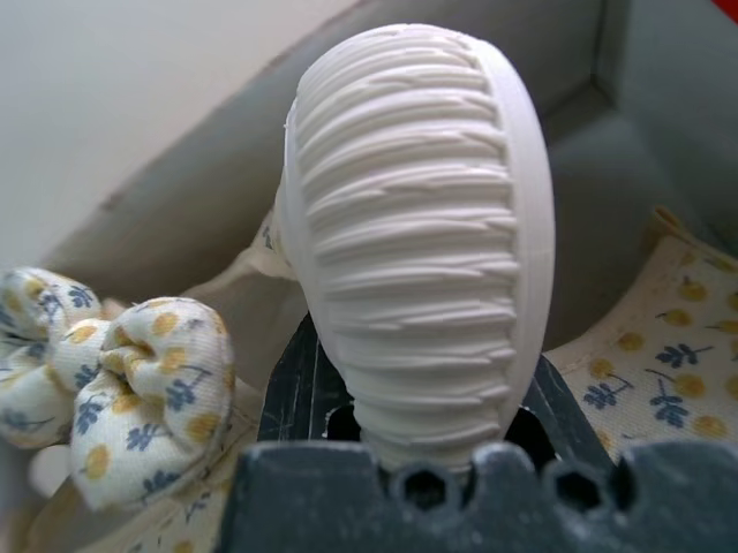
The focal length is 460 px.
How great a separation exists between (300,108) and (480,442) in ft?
0.178

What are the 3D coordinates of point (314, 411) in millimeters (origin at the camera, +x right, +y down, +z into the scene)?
(-7, 19, 62)

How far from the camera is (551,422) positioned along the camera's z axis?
0.204ft

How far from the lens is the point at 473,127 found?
0.188 feet

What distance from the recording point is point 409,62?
6.2 centimetres

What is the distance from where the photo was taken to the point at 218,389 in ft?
0.273

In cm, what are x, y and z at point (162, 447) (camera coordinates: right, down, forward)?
(-3.8, 3.2, 8.4)

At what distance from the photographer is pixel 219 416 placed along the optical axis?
0.084 meters

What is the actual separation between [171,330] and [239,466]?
46 millimetres

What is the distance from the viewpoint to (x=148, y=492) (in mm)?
90

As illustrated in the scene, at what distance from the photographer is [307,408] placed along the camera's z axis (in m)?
0.062

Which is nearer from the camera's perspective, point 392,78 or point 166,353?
point 392,78

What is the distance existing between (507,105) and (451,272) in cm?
2.4

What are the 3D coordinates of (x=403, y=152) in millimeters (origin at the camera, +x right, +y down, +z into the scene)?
(5, -15, 57)

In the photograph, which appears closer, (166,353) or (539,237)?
(539,237)

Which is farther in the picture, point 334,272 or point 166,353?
point 166,353

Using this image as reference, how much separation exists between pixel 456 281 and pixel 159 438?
64mm

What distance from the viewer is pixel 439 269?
0.055m

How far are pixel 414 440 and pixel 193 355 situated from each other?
4.7 cm

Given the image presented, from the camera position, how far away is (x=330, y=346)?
63 mm
